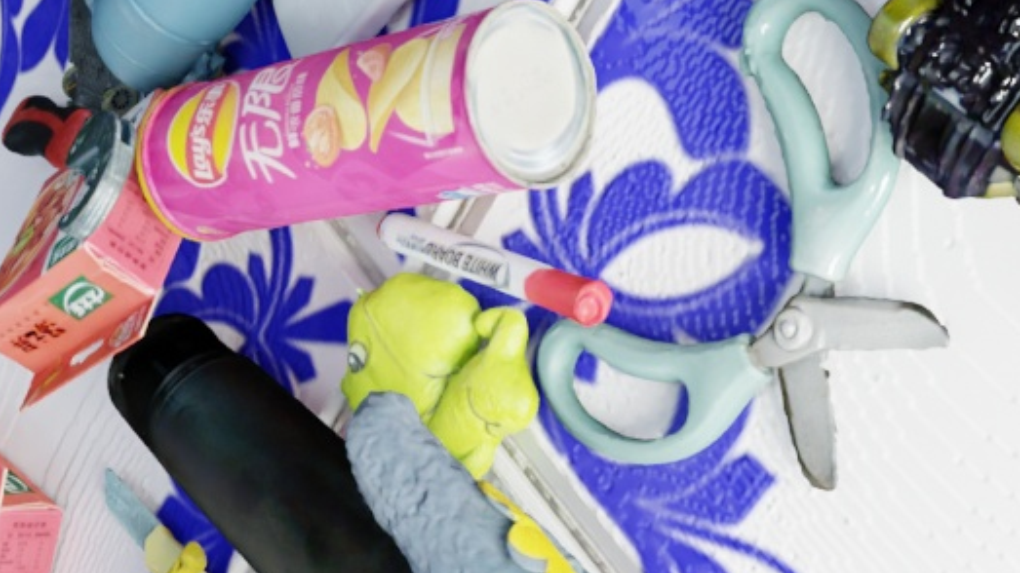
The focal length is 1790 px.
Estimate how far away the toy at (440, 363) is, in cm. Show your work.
Edges: (349, 310), (537, 413)
Actual span parallel to the image plane ≈ 8.6 cm
Apparent span = √((537 - 349)² + (413 - 310)²) = 214 px
Depth = focal length · actual span / apparent span = 1790 · 8.6 / 214 = 71.9 cm
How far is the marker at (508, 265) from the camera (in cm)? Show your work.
Edges: (379, 230), (611, 309)
Actual span parallel to the image plane ≈ 9.5 cm
Apparent span = √((611 - 379)² + (309 - 230)²) = 245 px
Depth = focal length · actual span / apparent span = 1790 · 9.5 / 245 = 69.4 cm
